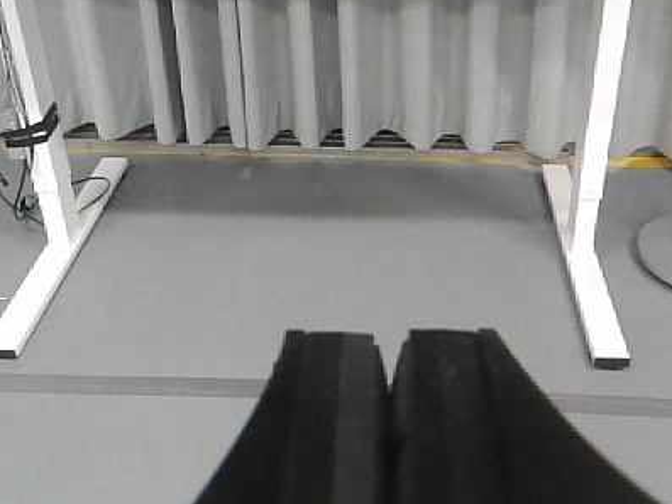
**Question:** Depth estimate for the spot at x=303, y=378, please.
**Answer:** ~10.7 centimeters.

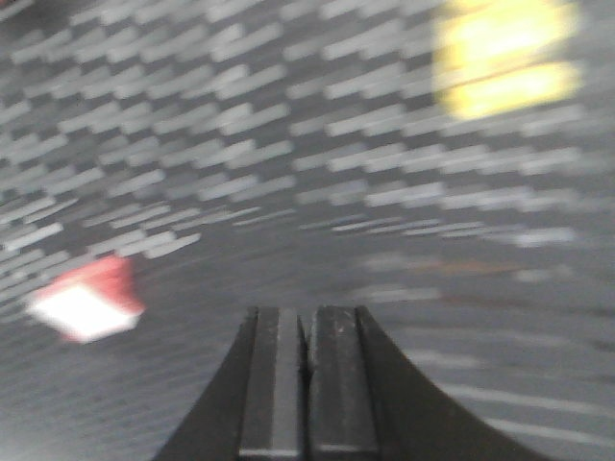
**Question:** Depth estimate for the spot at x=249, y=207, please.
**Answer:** ~22.3 centimeters.

